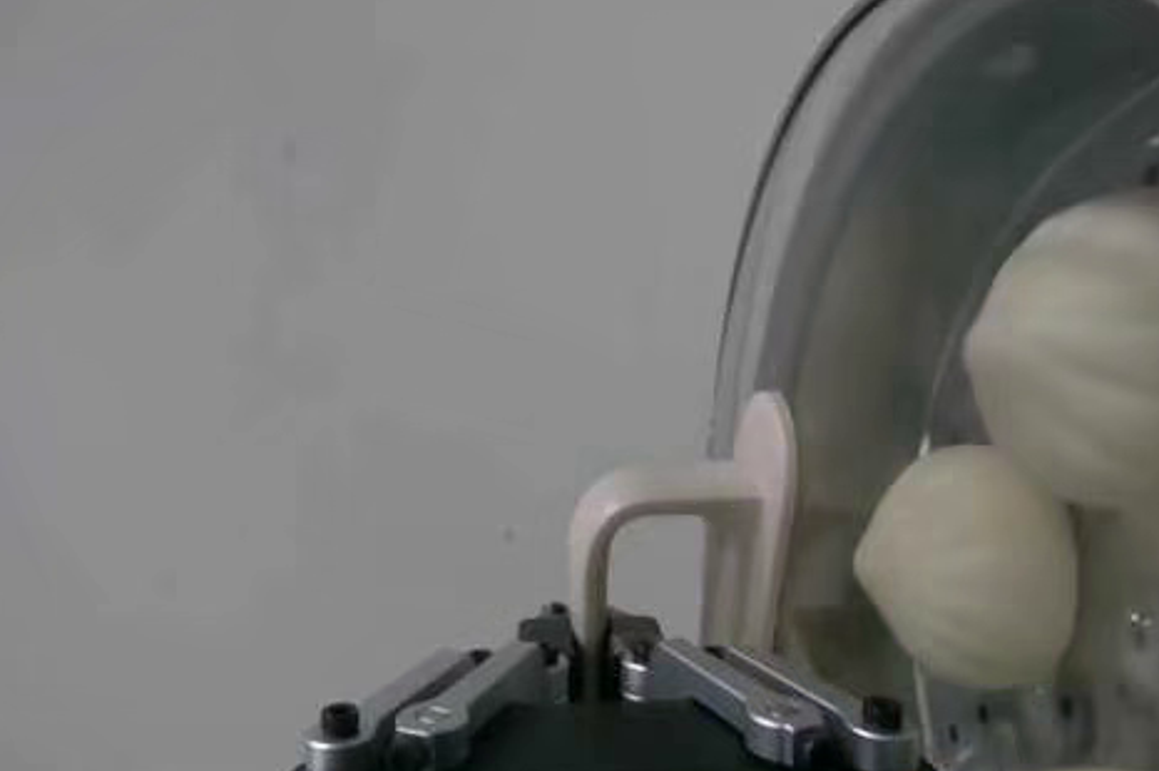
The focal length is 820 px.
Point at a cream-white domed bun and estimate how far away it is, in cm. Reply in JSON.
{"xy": [1135, 337], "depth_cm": 17.5}
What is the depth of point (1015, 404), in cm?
19.9
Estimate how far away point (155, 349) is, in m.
0.498
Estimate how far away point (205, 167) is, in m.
0.482
